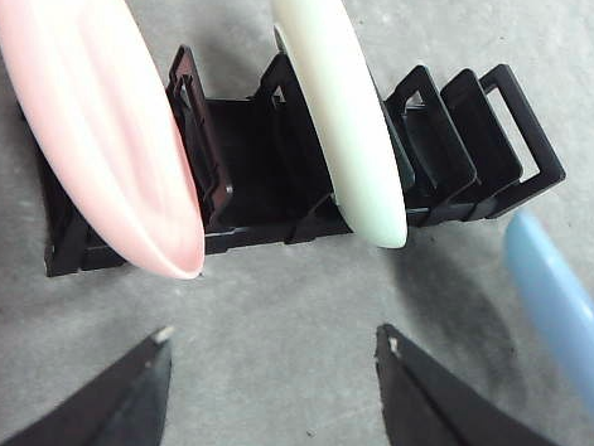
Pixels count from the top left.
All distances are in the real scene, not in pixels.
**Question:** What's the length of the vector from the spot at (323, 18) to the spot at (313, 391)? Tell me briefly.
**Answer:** 229 millimeters

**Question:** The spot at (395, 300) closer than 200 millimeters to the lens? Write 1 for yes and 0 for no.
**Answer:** 0

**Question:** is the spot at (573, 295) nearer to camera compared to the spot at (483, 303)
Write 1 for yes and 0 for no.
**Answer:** 1

